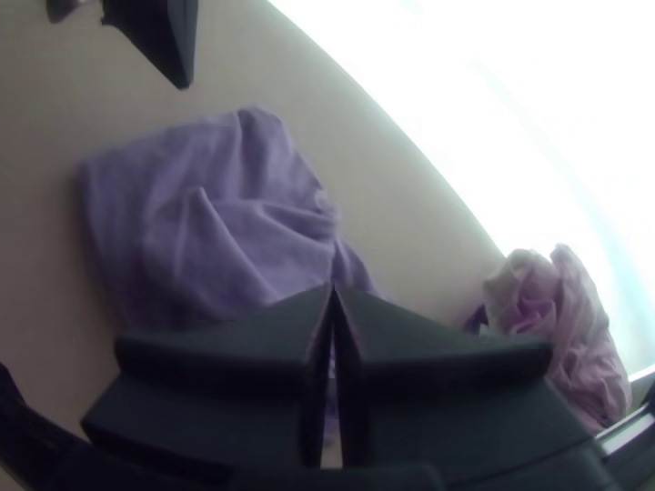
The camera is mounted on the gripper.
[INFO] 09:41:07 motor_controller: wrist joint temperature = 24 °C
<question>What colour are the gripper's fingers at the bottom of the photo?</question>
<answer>The gripper's fingers are black.</answer>
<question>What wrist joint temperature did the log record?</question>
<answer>The log recorded a wrist joint temperature of 24 °C.</answer>
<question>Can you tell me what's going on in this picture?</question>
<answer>A dark gripper is reaching over a pale surface where a piece of purple fabric lies spread out, with a crumpled pinkish cloth off to the right and bright light behind.</answer>
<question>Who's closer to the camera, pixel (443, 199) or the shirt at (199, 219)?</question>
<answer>shirt at (199, 219)</answer>
